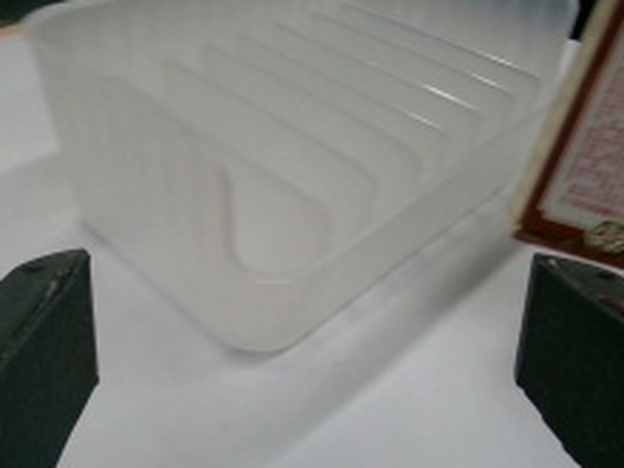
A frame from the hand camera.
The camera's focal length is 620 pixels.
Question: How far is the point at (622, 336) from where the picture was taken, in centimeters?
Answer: ~8.1 cm.

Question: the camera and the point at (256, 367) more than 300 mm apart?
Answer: No.

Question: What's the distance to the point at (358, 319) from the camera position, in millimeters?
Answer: ~256 mm.

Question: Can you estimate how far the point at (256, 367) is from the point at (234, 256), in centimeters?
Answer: ~5.9 cm.

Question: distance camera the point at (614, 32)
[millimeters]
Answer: ~196 mm.

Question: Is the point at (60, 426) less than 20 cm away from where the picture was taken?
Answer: Yes.

